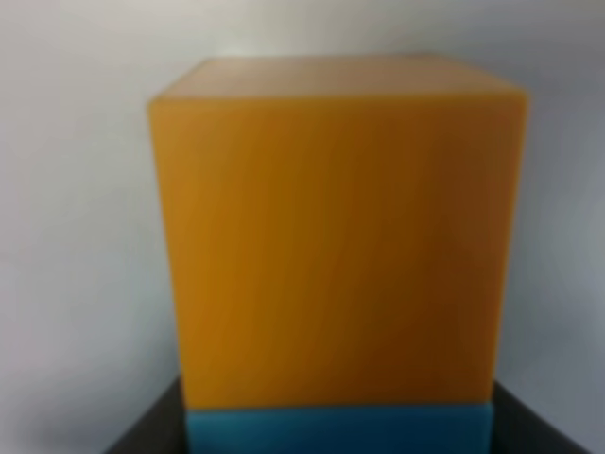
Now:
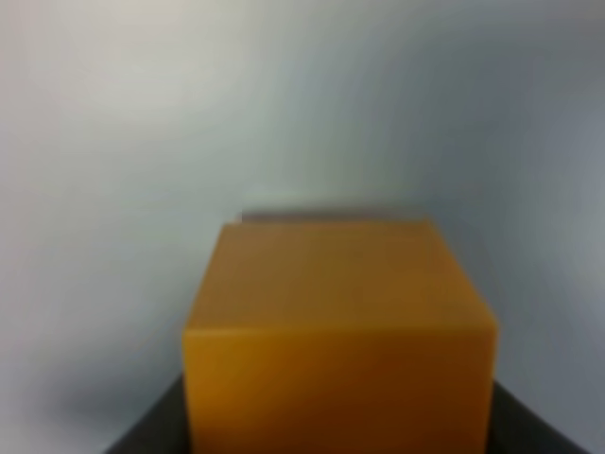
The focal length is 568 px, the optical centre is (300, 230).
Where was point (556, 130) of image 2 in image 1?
out of view
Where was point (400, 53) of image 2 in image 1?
out of view
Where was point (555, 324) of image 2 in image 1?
[579, 271]
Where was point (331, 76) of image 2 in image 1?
out of view
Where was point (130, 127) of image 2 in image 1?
out of view
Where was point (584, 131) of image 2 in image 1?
out of view
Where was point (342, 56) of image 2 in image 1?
out of view
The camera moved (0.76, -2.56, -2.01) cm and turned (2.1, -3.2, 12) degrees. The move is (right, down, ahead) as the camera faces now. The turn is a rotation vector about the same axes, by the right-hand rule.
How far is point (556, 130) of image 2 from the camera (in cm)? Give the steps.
Same point in image 1: out of view, so can't triangulate
Estimated depth ~ 13.8 cm
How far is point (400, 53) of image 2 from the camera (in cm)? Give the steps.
Same point in image 1: out of view, so can't triangulate
Estimated depth ~ 12.8 cm
